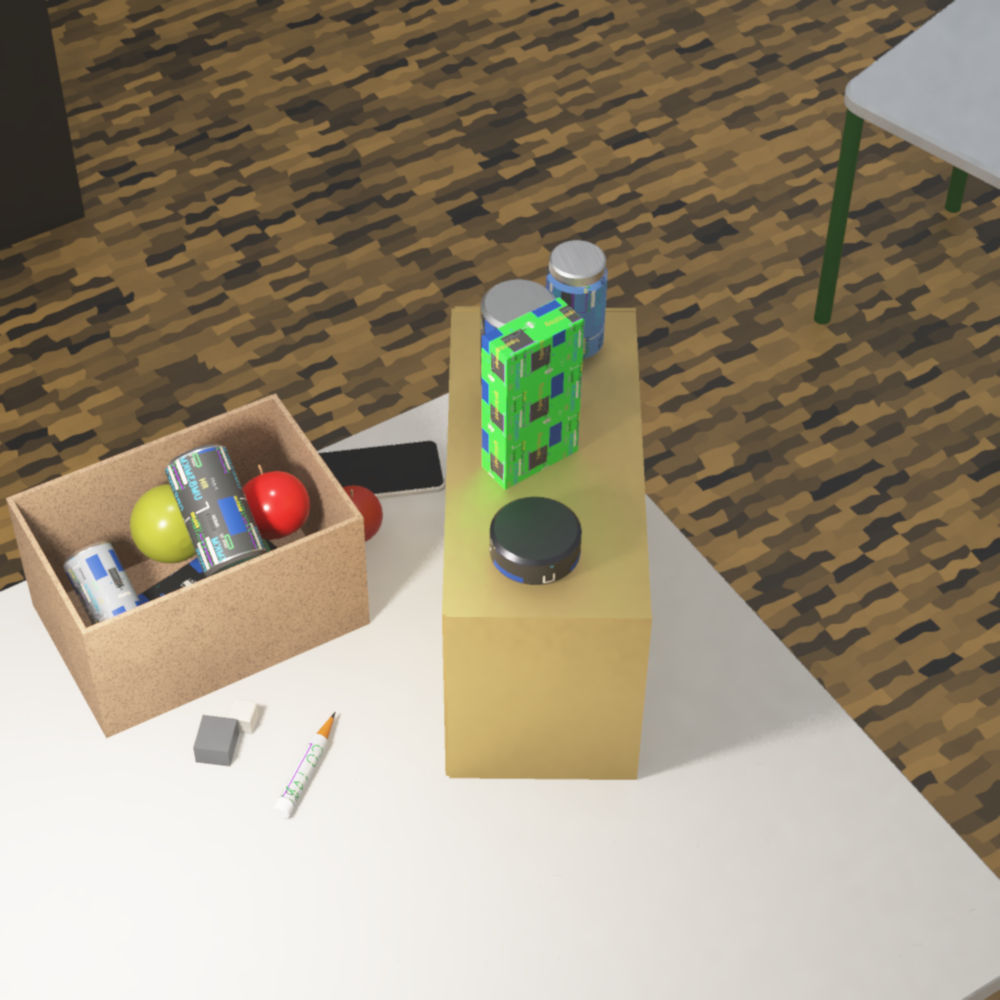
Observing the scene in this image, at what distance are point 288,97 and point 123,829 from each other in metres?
2.09

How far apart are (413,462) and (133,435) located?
40.71 inches

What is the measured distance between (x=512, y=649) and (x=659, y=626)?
327 mm

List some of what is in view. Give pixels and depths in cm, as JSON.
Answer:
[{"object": "box", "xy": [531, 392], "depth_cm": 196.1}, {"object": "phone", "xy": [389, 468], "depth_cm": 239.1}]

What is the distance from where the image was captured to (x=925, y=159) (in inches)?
148.77

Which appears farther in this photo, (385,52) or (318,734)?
(385,52)

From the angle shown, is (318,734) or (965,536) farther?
(965,536)

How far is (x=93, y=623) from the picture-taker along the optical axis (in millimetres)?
2145

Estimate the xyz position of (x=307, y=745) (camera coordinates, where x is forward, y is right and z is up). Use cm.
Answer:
(213.1, -19.2, -24.5)

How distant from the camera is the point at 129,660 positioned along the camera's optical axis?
2.09 m

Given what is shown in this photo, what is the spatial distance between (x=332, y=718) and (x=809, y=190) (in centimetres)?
187.8

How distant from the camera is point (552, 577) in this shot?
1948mm

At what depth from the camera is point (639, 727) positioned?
205.6 centimetres

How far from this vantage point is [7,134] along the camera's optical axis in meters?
3.45

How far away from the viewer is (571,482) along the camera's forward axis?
204.3cm

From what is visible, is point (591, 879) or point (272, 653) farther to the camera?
point (272, 653)

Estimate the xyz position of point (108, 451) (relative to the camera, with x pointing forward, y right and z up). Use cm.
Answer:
(329.2, -60.5, 7.5)

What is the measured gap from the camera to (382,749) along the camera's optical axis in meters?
2.15
